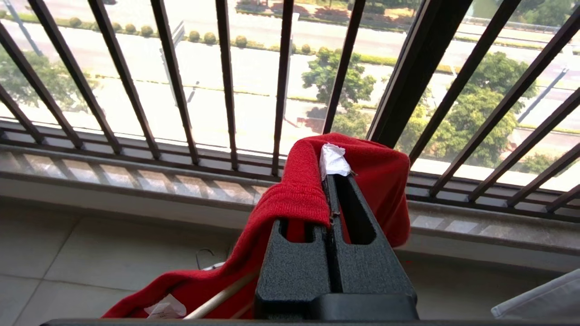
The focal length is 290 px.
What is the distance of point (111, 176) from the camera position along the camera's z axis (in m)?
0.961

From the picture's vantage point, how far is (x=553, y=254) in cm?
95.1

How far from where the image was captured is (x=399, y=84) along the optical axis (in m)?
0.669

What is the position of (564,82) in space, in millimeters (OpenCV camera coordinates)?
(605, -180, 644)

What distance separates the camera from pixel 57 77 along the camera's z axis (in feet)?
2.585

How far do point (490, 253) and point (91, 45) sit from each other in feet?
4.430

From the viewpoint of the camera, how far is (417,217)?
3.101ft

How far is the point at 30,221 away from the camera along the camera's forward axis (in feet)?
3.683

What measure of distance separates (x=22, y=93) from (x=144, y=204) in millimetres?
476

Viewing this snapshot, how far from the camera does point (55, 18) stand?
2.148ft

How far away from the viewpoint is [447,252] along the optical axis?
103.8 centimetres

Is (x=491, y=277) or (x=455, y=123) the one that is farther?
(x=491, y=277)

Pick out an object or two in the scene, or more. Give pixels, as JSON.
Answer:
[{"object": "crumpled white label", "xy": [333, 160]}, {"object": "red cloth", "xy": [290, 195]}]

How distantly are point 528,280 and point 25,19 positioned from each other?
175.4cm

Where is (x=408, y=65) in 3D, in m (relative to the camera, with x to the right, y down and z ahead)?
(0.252, -0.212, 0.631)

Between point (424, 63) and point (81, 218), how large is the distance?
131.4 cm

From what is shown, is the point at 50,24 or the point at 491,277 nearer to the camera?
the point at 50,24

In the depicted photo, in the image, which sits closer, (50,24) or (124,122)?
(50,24)
